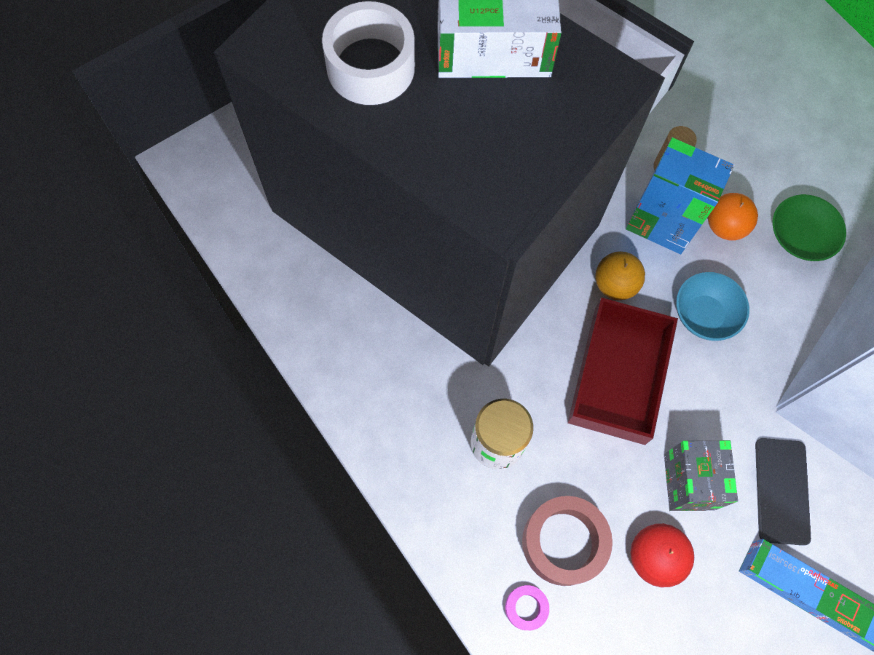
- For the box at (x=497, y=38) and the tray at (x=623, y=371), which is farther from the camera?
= tray
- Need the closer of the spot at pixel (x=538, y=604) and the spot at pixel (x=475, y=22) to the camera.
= spot at pixel (x=475, y=22)
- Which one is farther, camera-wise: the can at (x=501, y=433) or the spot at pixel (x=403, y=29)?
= can at (x=501, y=433)
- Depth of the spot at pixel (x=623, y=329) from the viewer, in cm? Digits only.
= 123.9
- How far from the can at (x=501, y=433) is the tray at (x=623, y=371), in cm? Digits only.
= 24.3
